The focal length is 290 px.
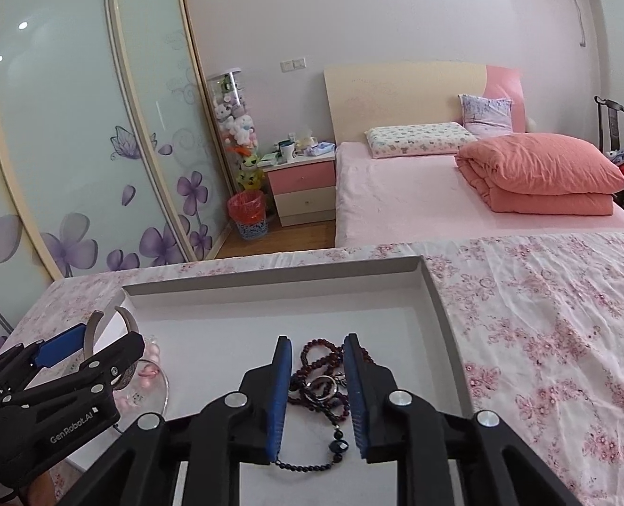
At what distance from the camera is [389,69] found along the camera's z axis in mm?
1638

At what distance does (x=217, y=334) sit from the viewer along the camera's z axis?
0.798 ft

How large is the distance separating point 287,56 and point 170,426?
218.7 cm

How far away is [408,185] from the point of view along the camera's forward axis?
1.207 metres

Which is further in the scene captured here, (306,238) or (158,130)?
(306,238)

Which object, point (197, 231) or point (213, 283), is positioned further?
point (197, 231)

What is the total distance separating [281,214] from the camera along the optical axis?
6.543 ft

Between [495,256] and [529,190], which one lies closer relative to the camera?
[495,256]

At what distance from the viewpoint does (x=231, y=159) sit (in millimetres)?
1954

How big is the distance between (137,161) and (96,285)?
1.119 m

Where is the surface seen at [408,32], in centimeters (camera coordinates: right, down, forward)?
(65.3, -155.1, 150.6)

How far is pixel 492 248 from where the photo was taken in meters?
0.274

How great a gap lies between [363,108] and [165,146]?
1.294 metres

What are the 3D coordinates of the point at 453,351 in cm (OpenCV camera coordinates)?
(8.5, 5.9, 15.3)

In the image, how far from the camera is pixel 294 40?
1.635 metres

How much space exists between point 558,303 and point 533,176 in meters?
0.855

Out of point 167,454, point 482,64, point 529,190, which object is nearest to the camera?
point 167,454

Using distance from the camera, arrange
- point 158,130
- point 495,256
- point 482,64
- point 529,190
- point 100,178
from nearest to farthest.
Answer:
point 495,256, point 529,190, point 100,178, point 158,130, point 482,64

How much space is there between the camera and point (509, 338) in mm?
178

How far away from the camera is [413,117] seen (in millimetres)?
1778

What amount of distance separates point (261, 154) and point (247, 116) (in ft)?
1.125

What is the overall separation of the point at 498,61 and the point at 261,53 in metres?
1.754

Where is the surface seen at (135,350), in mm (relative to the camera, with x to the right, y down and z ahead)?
(-113, 60, 152)
